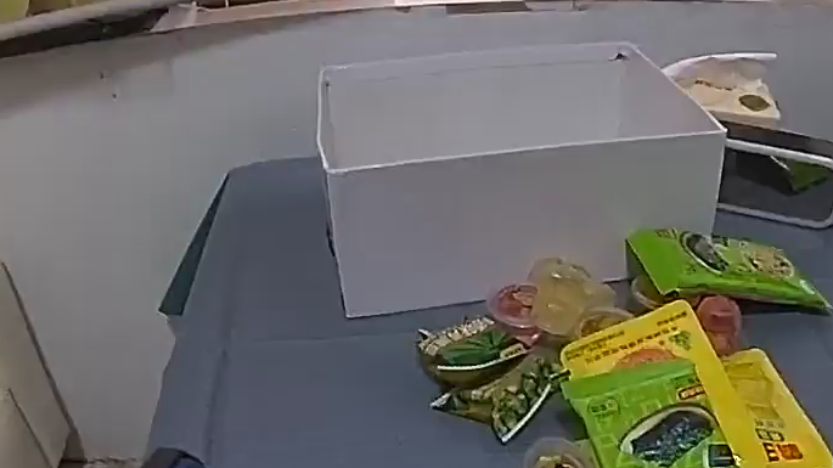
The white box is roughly 28.2 cm across.
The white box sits 48.8 cm from the camera.
